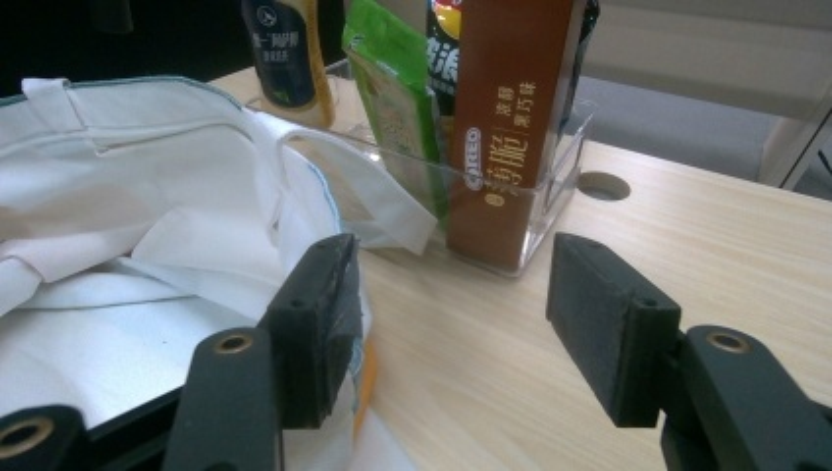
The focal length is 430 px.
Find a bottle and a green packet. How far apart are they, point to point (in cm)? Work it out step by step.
Bottle: at (281, 20), depth ≈ 28.9 cm
Green packet: at (383, 44), depth ≈ 26.2 cm
Gap in the image plane ≈ 7.7 cm
Depth gap = 28.9 - 26.2 = 2.7 cm
Straight-line distance = sqrt(gap in the image plane^2 + depth gap^2) = sqrt(7.7^2 + 2.7^2) = 8.2 cm
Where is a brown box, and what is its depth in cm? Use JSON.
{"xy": [519, 42], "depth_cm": 20.9}
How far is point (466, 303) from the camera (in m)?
0.288
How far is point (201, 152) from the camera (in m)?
0.267
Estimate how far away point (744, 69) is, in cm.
120.7
